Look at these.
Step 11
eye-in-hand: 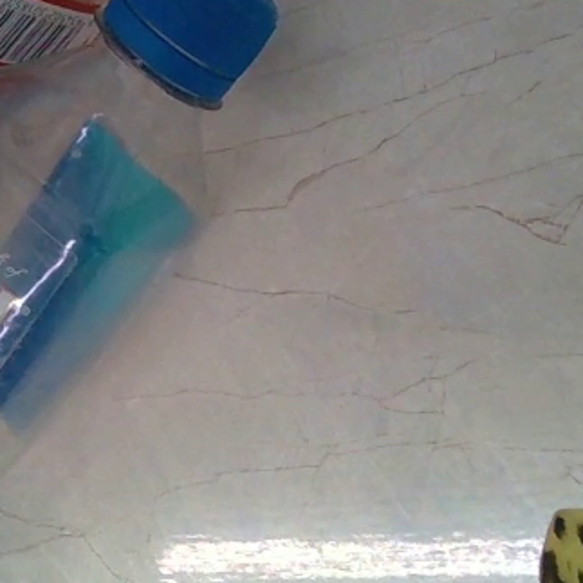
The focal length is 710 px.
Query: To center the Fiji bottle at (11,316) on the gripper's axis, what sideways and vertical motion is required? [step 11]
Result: 3.8 centimeters left, 0.4 centimeters up
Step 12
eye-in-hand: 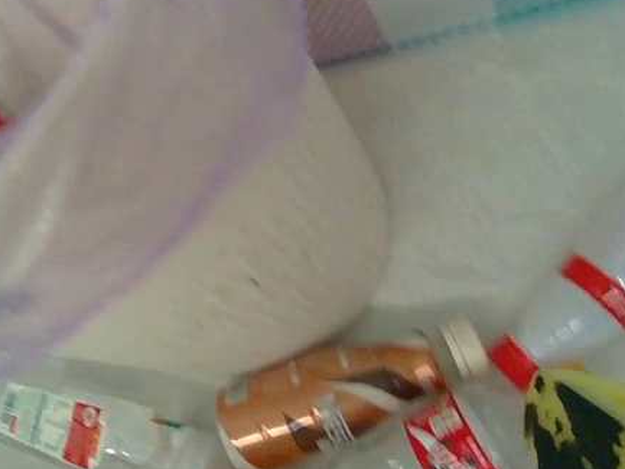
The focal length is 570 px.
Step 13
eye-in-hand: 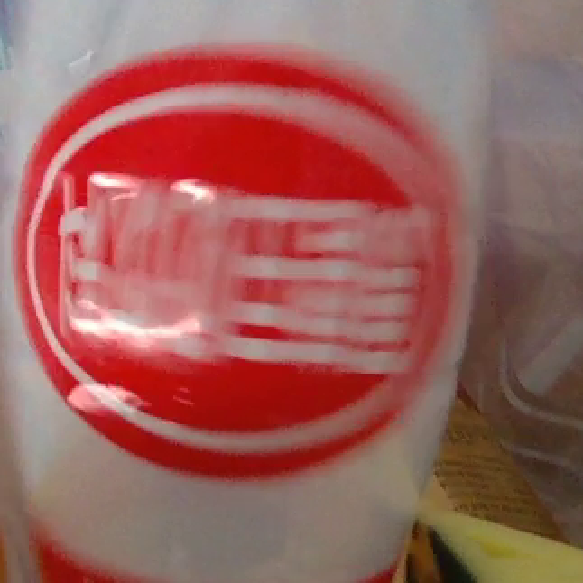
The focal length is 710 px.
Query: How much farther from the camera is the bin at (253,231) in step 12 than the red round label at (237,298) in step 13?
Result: 17.3 centimeters
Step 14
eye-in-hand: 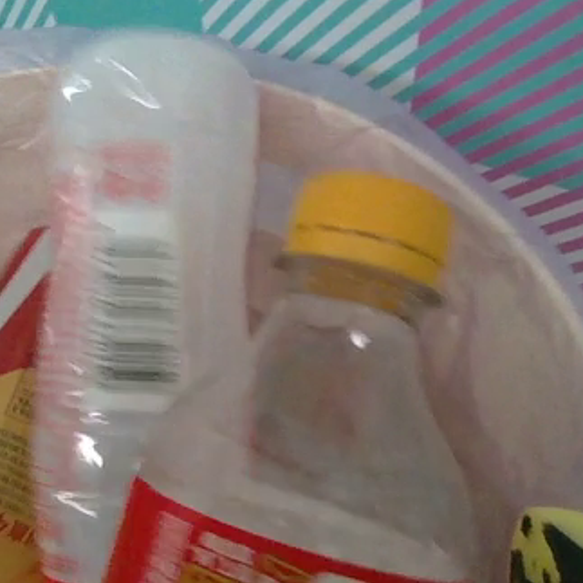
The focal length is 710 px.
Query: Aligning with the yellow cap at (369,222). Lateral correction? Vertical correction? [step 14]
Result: 3.0 centimeters right, 2.5 centimeters up
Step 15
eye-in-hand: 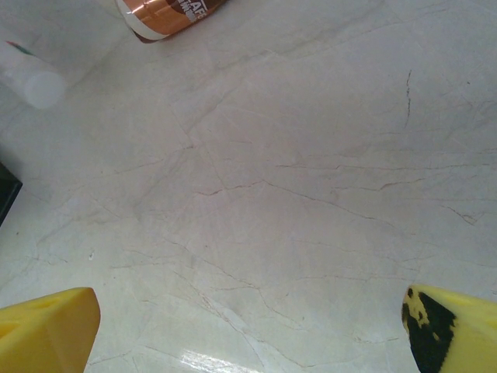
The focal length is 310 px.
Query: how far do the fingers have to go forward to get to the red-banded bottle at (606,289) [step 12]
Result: 16.8 centimeters
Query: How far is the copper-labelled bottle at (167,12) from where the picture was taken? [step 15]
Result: 28.4 centimeters
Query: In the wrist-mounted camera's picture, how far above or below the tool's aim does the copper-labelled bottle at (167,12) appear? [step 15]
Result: 9.4 centimeters up
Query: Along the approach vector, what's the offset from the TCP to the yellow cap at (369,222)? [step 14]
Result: 5.2 centimeters
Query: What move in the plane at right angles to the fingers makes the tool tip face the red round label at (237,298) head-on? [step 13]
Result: 0.3 centimeters right, 4.1 centimeters up
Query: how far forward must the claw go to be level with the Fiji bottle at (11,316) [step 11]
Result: 5.6 centimeters
